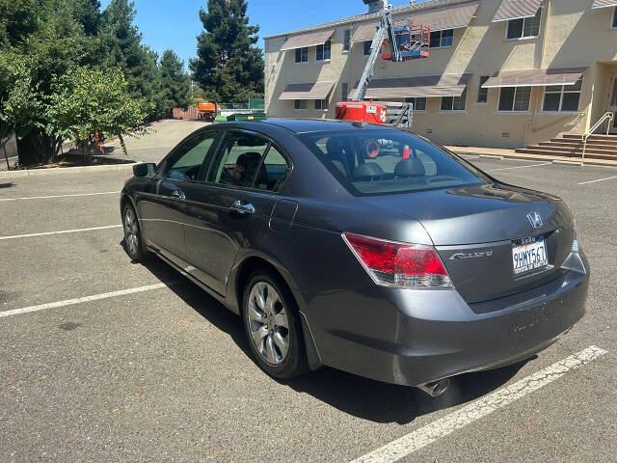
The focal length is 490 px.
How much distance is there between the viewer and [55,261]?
5.66 metres

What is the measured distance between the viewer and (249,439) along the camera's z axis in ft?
8.60

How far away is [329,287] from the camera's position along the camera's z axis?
263 centimetres

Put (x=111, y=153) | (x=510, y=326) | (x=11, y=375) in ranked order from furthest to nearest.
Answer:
(x=111, y=153), (x=11, y=375), (x=510, y=326)

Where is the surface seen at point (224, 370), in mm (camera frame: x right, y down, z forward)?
(-576, 950, 3320)

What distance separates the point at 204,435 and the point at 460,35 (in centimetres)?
2597

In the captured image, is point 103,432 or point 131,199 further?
point 131,199

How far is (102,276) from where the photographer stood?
5.19m

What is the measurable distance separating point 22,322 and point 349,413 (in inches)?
113

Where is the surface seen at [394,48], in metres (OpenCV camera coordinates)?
(4.48, -9.49, 25.28)

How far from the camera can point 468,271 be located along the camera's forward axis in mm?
2467

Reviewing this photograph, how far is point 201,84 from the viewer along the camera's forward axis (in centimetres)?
5578

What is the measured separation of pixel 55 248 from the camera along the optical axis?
20.4ft

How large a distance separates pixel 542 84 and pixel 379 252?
21.6 m

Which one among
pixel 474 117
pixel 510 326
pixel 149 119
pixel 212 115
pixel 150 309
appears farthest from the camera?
pixel 212 115

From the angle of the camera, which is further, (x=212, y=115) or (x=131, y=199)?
(x=212, y=115)

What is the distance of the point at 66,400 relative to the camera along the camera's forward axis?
295 cm

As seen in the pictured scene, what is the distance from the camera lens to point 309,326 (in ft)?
9.14

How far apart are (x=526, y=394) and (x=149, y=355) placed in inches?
101

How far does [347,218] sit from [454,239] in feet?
1.86

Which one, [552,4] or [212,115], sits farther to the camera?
[212,115]

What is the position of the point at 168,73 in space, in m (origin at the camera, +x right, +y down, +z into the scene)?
(-15.98, -17.96, 55.44)

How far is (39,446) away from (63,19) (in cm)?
1760
